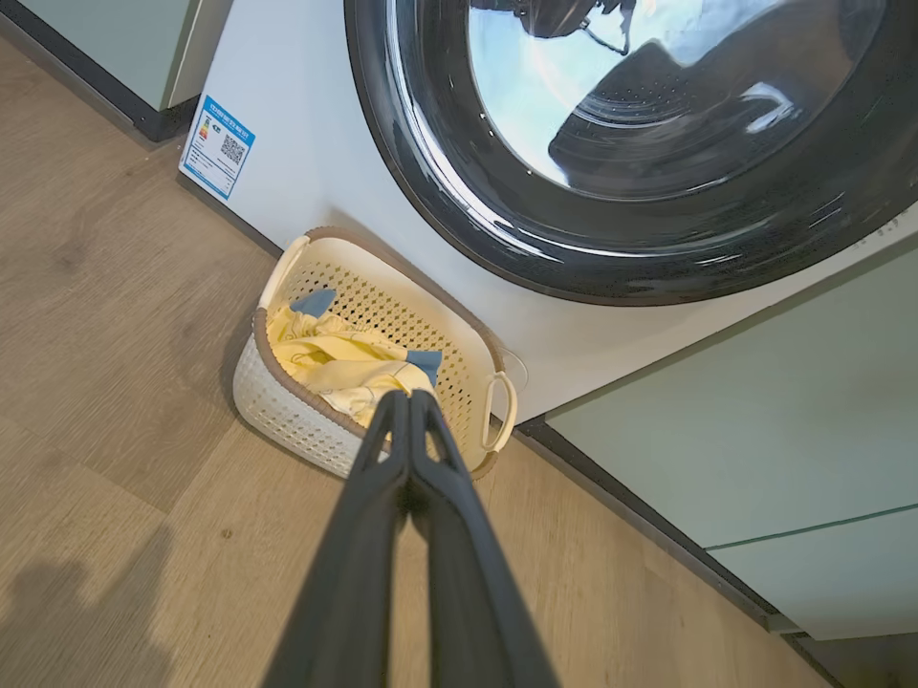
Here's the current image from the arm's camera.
The answer for where the basket seen at [387, 302] is vertically in the image relative to the washing machine seen at [625, 161] is down.
Which way the small blue label moves to reach the basket seen at [387, 302], left or right in the image: right.
The answer for where the small blue label is vertically in the image relative to the basket seen at [387, 302] is up.
Since the small blue label won't move, the washing machine seen at [625, 161] must go to the left in the image to meet it.
